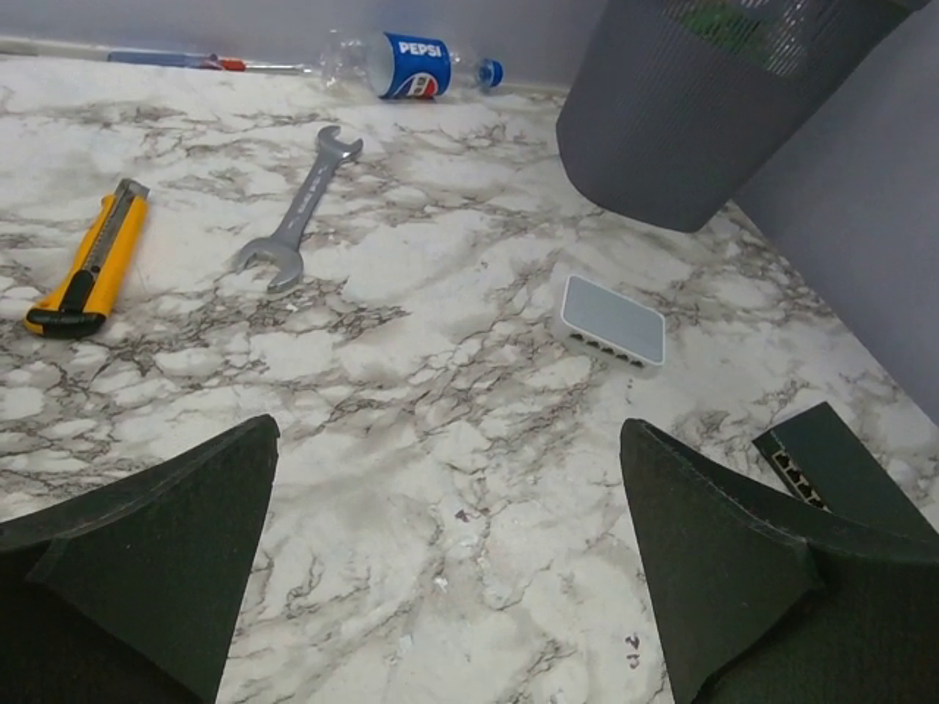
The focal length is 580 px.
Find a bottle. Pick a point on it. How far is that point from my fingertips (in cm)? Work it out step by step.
Where the fingertips would meet: at (448, 432), depth: about 14.9 cm
Bottle: at (399, 65), depth: about 60.3 cm
Ahead = object depth - fingertip depth = 60.3 - 14.9 = 45.4 cm
Right of the fingertips: about -7.2 cm
Down from the fingertips: about -32.9 cm
Distance = sqrt(ahead^2 + right^2 + down^2) = sqrt(45.4^2 + (-7.2)^2 + (-32.9)^2) = 56.5 cm
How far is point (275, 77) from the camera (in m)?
0.590
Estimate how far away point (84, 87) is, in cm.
48.5
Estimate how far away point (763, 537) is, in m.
0.077
